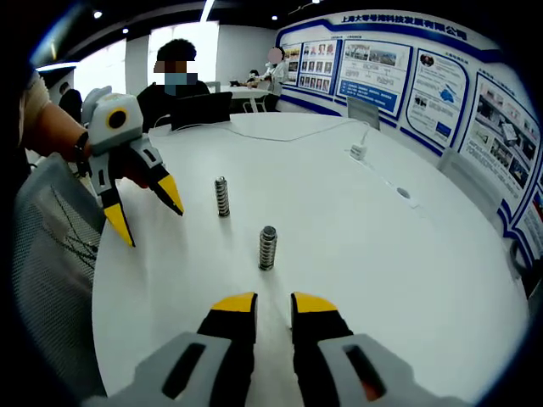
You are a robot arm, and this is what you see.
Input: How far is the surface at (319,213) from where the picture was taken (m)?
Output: 0.261 m
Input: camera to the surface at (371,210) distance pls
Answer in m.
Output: 0.279 m
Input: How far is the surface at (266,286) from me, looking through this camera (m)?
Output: 0.169 m
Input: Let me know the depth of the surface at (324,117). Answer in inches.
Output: 33.1 in
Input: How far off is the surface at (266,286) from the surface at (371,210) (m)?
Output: 0.220 m
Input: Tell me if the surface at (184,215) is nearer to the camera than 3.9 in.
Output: no
